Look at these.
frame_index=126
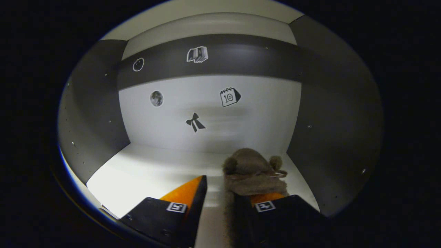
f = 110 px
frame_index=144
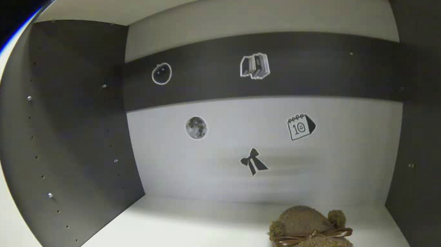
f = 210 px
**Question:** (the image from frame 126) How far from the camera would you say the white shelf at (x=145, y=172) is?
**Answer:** I'd estimate 180 millimeters.

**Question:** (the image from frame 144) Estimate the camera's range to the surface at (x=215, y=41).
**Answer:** 318 millimeters or so.

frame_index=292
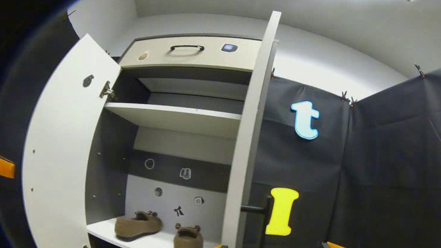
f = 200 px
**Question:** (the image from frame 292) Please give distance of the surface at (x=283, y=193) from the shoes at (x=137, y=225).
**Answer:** roughly 782 millimeters

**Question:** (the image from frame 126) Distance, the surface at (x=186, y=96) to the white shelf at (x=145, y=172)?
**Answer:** Straight line: 211 millimeters.

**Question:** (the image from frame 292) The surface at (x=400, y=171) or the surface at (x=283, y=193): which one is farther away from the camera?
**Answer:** That's the surface at (x=283, y=193).

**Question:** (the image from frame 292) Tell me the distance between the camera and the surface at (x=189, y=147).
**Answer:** 752 millimeters from the camera.

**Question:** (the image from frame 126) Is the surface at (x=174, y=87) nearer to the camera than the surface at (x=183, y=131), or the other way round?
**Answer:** The surface at (x=174, y=87).

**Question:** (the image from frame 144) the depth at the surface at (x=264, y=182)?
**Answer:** Roughly 315 millimeters.

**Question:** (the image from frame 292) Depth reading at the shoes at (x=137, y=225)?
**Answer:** Roughly 482 millimeters.

